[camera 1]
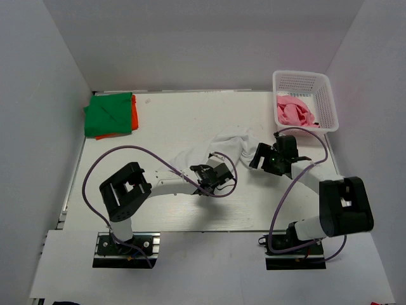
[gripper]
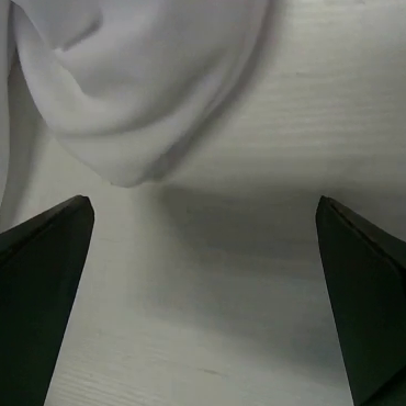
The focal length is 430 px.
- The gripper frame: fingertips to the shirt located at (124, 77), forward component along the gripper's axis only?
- Roughly 0.019 m
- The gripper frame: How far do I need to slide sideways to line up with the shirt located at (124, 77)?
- 0.023 m to the left
